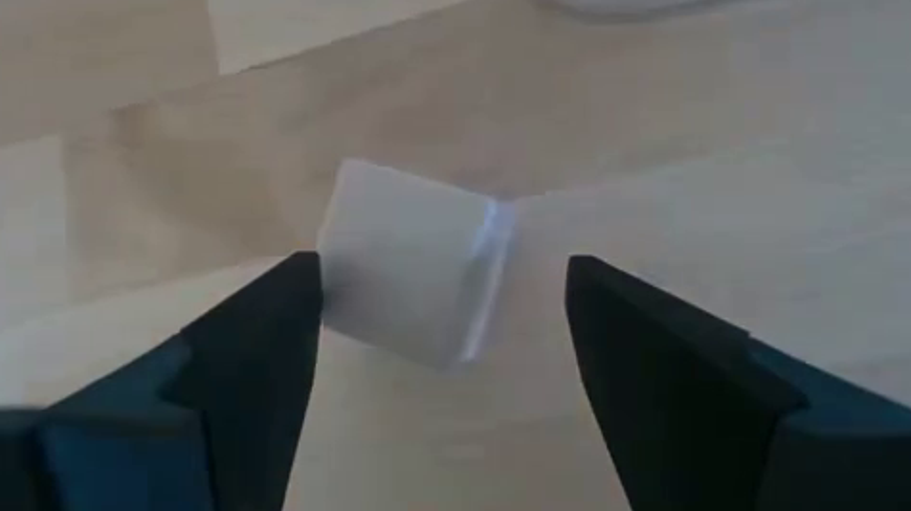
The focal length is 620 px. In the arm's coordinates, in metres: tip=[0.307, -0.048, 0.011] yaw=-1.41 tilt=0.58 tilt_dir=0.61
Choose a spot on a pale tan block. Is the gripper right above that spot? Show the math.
Pale tan block: pixel (402, 288)
Spot straight below the gripper: (449, 270)
Gap right in the picture ≈ -0.008 m
Gap up in the picture ≈ -0.003 m
Picture right, in the arm's axes = (cos(yaw), sin(yaw)) = (cos(-1.41), sin(-1.41)) = (0.160, -0.987)
Picture up, in the arm's axes = (-sin(yaw), cos(yaw)) = (0.987, 0.160)
Move = gap right × picture right + gap up × picture up = -0.008 × (0.160, -0.987) + (-0.003) × (0.987, 0.160) = (-0.004, 0.007) m
New position = tip + move = (0.307, -0.048) + (-0.004, 0.007) = (0.303, -0.041) m
Length of the move = √((-0.004)² + 0.007²) = 0.008 m
Lined up (within 0.02 m)? 0.008 < 0.02, so yes
